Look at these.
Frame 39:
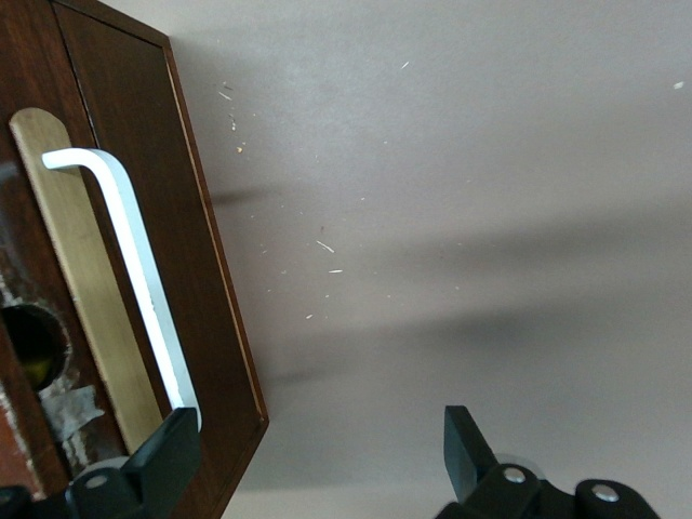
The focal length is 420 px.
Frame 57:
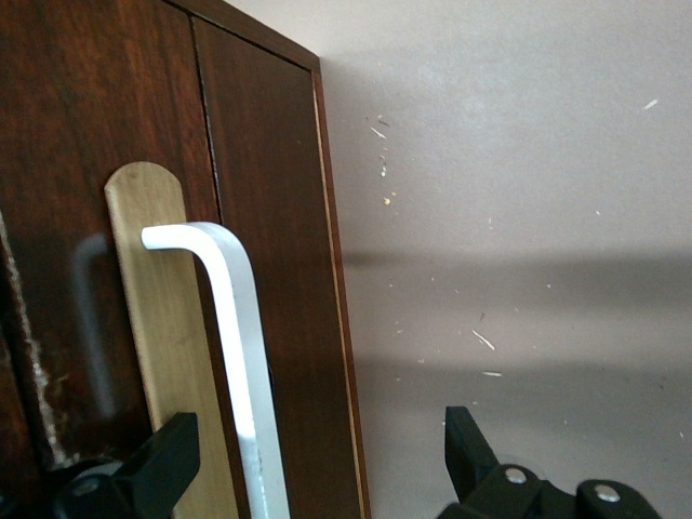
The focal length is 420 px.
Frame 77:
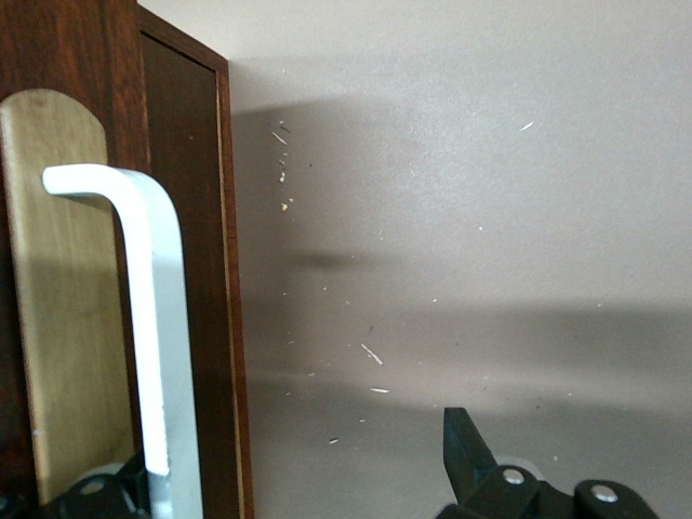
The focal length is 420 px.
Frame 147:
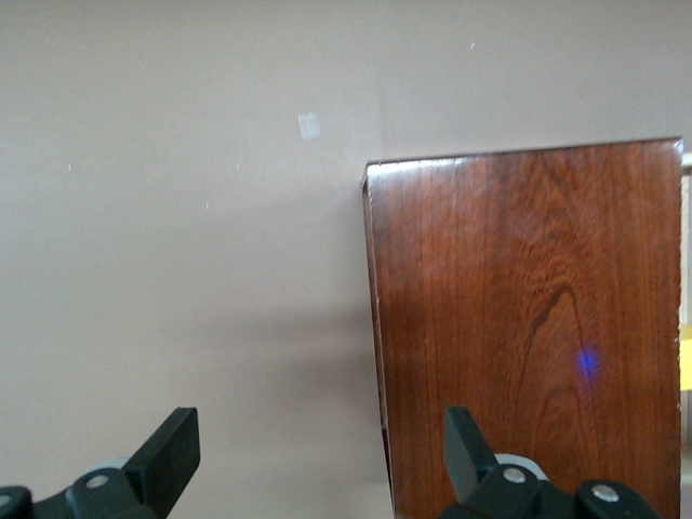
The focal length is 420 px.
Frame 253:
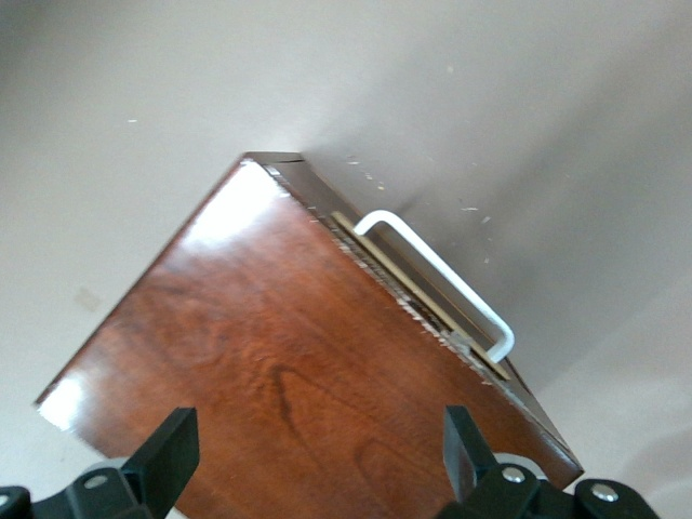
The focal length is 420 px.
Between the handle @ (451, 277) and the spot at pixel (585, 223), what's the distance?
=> About 0.239m.
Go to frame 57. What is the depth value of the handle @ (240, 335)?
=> About 0.128m.
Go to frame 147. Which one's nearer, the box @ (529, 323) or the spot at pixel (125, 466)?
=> The spot at pixel (125, 466).
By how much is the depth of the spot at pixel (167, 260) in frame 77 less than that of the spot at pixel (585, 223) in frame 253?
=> 0.370m.
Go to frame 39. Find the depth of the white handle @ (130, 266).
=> About 0.201m.
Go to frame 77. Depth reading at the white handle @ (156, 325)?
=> About 0.101m.
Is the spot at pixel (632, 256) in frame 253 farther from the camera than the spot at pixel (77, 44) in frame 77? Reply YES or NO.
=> YES.
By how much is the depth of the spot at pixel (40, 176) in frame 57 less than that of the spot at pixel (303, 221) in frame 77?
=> 0.148m.
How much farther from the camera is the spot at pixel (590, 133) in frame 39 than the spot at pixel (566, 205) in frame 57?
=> 0.076m.
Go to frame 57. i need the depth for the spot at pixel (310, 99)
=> About 0.254m.
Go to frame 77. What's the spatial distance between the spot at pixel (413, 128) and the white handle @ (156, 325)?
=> About 0.177m.
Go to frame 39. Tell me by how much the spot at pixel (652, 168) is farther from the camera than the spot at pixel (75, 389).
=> About 0.109m.
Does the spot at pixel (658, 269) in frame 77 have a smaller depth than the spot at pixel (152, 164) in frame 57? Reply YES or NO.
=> NO.
